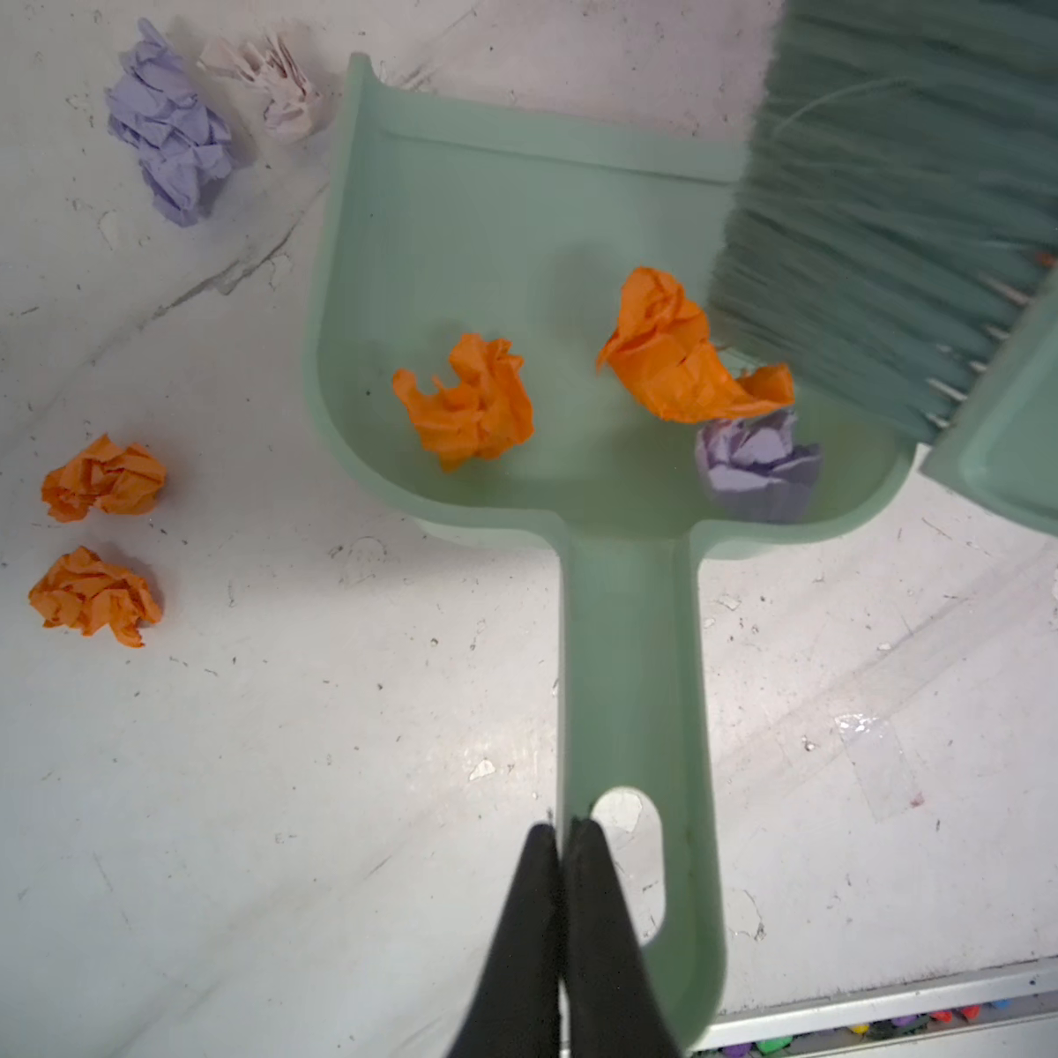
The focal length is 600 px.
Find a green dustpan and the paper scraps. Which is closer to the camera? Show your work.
Green dustpan: pixel (470, 230), depth ≈ 18.0 cm
Paper scraps: pixel (470, 404), depth ≈ 14.1 cm
Compare the depths: 14.1 < 18.0
Answer: paper scraps
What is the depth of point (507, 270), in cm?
18.1
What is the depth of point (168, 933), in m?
0.212
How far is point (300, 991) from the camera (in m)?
0.215
